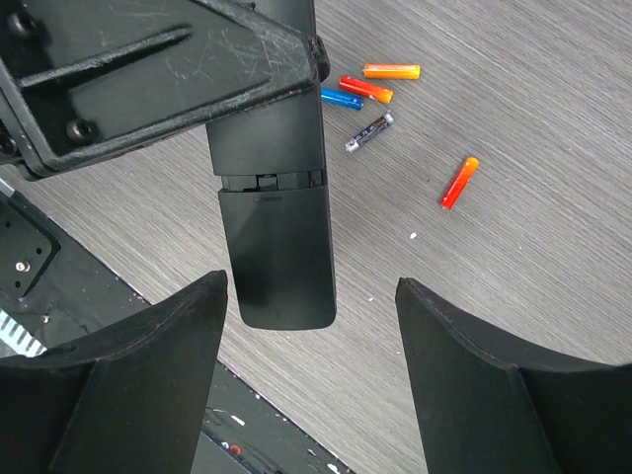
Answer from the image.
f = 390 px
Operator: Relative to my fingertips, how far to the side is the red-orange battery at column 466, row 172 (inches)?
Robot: 4.5 inches to the right
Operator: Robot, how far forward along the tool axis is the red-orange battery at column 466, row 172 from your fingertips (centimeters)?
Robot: 14.2 centimeters
